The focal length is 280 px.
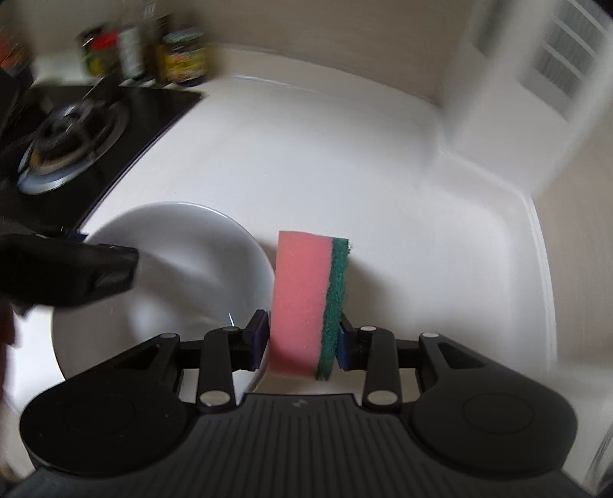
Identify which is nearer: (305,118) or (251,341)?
(251,341)

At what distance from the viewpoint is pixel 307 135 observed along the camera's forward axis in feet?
1.187

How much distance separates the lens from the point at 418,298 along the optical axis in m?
0.258

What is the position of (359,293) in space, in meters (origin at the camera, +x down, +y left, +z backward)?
(0.043, -0.055, -0.254)

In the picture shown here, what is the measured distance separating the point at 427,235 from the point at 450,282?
0.061 m

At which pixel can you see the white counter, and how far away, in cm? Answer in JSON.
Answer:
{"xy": [345, 161], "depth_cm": 34.4}

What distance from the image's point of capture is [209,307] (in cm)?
22.0

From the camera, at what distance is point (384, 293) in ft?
0.844

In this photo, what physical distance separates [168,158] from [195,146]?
0.038 meters

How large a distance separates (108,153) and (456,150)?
1.449 feet

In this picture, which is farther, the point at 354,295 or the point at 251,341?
the point at 354,295

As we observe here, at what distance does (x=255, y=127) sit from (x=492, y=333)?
38.5 cm

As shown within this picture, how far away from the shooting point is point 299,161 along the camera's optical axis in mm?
333

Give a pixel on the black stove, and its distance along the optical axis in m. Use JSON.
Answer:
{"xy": [77, 126], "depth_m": 0.266}

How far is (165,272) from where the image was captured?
21.8 centimetres

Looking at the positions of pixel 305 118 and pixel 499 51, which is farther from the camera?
pixel 305 118

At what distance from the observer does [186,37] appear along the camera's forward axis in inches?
13.10

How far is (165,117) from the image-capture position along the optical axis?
0.350 metres

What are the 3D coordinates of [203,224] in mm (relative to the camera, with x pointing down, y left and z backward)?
(-17, 72, -207)
